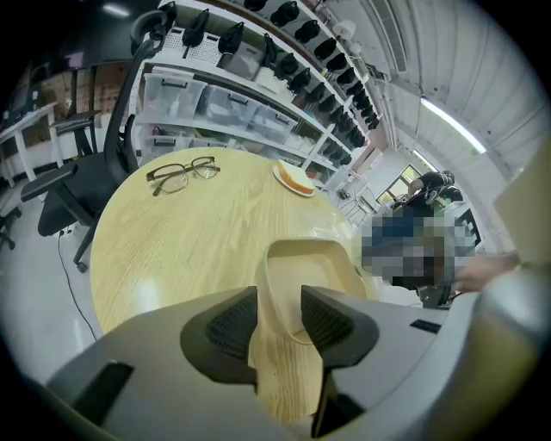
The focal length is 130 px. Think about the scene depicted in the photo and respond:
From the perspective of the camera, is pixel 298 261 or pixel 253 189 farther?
pixel 253 189

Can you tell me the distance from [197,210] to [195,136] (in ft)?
3.950

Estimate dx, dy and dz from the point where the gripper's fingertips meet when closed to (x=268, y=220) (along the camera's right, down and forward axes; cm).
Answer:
(-2.5, -5.7, 12.6)

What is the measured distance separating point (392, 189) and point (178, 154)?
6.305m

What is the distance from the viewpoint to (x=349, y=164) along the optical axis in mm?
2345

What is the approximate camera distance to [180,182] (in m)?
0.186

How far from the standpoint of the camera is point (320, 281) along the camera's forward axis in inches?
6.83

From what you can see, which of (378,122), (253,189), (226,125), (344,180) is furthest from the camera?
(344,180)

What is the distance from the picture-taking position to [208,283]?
0.397ft

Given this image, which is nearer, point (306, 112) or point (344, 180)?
point (306, 112)

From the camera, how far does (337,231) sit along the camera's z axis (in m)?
0.356

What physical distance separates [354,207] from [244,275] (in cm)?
337.2

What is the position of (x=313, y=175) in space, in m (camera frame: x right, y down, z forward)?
(0.713, -0.925, 2.431)

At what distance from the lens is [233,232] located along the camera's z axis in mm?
181

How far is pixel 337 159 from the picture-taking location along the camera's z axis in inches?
80.80

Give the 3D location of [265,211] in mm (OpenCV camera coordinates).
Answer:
(-23, -21, 248)

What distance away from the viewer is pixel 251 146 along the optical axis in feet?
4.292

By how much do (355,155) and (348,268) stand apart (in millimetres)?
2885

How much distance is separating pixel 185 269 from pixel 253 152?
1.541m

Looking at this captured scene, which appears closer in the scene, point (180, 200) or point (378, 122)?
point (180, 200)

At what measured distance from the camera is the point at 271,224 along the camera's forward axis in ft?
0.766

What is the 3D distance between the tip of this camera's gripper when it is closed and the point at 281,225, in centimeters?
14.3

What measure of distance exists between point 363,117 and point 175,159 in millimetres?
2507

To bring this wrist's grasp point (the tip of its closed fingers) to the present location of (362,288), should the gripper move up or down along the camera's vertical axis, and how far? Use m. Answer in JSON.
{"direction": "down", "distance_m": 0.046}

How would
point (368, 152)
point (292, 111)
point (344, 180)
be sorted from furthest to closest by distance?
point (368, 152), point (344, 180), point (292, 111)

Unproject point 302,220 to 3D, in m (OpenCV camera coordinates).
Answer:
(0.057, -0.003, 0.293)

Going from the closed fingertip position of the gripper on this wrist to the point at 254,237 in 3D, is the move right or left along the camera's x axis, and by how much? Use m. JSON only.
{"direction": "left", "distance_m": 0.043}
